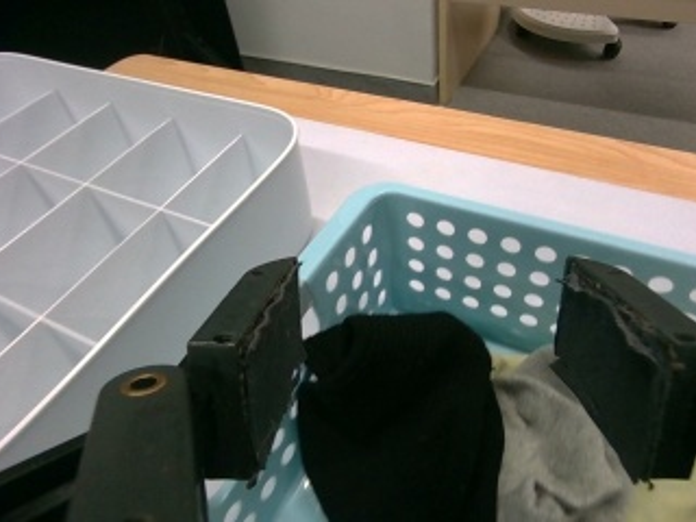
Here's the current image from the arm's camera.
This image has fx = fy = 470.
Work out how far the white box seen at (94, 196) is from the spot at pixel (253, 140).
Answer:
101 millimeters
Tell me the distance between the camera and the grey sock seen at (549, 457).
Answer:
169 millimeters
Tell me how far into the scene the spot at pixel (577, 466) sits, measured from the camera.
Answer:
159 millimeters
What is the Euclidean distance between the black sock seen at (403, 416) and the grey sock seen at (549, 457)?
Answer:
56 millimeters
Guess how far the white box seen at (94, 196) is from the lens.
Answer:
300 millimeters
what depth is the black sock seen at (403, 416) at
Answer:
182 millimeters
How far is the basket seen at (475, 262) from me, looking through this camera?
Answer:
216 millimeters
Based on this photo, what's the distance between the spot at pixel (205, 281) and the basket seen at (475, 262)?
Answer:
126 millimeters
